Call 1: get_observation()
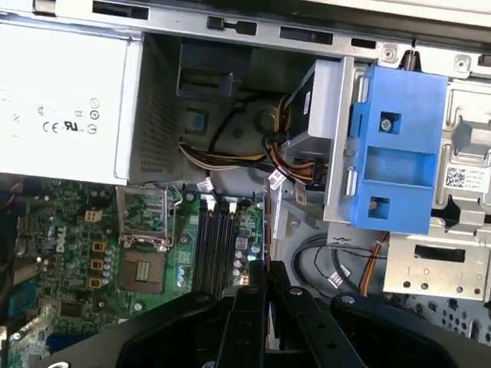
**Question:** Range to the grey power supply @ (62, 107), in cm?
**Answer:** That's 15.7 centimeters.

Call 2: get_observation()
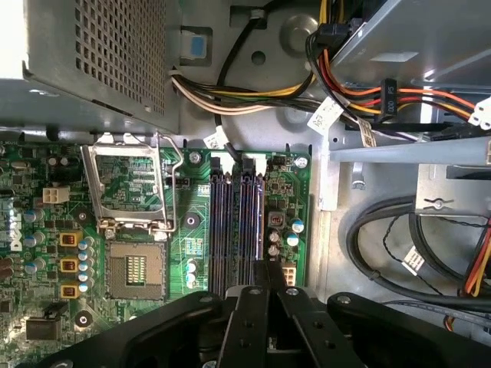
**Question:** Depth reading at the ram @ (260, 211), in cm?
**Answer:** Roughly 19.8 centimeters.

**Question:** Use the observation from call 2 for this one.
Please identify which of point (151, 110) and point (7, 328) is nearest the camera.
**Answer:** Point (151, 110) is nearer the lens.

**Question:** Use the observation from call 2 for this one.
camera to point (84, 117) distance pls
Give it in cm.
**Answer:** I'd say 12.7 centimeters.

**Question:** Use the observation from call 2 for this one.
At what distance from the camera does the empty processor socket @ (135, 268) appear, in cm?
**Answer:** Looks like 21.1 centimeters.

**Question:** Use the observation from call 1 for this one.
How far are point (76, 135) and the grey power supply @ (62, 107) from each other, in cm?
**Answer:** My estimate is 1.6 centimeters.

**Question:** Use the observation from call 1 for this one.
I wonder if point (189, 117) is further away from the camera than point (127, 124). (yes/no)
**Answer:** Yes

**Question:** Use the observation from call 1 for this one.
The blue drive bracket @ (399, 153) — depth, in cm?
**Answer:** Roughly 16.0 centimeters from the viewpoint.

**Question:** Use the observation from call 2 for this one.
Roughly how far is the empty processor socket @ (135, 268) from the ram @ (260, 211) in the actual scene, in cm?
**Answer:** Approximately 9.8 centimeters.

